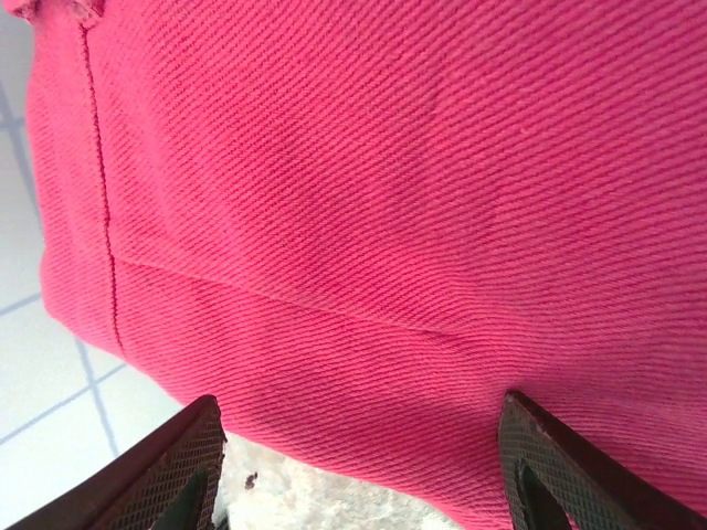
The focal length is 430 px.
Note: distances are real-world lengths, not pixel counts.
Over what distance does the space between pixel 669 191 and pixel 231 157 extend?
0.284 ft

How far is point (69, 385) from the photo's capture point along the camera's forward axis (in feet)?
0.69

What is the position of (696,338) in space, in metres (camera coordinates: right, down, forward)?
(0.062, 0.012, 0.077)

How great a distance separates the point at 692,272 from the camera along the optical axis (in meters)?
0.07

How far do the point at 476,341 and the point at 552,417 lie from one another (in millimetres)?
24

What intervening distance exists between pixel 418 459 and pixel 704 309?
0.232 ft

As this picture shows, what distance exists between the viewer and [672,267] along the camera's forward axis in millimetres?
75

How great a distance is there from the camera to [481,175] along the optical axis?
0.264 ft

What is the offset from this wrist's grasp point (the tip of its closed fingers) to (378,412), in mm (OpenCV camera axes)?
(5, 4, 16)

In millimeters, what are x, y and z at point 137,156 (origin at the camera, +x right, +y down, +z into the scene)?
(-57, -30, 115)

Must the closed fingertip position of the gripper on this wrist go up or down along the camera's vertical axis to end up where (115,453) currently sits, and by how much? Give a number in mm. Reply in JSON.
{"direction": "down", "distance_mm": 78}

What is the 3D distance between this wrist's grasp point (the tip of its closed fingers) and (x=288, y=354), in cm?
2.9

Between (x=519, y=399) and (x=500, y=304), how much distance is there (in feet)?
0.06

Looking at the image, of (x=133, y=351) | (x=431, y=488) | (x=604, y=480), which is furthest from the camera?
(x=133, y=351)

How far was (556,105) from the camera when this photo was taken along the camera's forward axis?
0.07m

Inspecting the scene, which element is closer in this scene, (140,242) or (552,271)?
(552,271)

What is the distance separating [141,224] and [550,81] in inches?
4.22

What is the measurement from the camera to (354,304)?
105 mm

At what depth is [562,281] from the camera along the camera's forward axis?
0.273 feet

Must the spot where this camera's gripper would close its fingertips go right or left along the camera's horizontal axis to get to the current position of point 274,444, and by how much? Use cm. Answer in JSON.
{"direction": "left", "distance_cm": 2.4}

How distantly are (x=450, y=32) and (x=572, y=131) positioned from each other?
27mm

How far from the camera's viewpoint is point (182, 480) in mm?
76

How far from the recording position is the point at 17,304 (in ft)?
0.57

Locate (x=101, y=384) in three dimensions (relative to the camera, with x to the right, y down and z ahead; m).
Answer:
(-0.133, 0.061, 0.228)

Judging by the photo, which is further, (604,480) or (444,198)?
(444,198)

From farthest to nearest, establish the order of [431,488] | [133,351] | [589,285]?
[133,351] > [431,488] > [589,285]

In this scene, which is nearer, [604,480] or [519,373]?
[604,480]
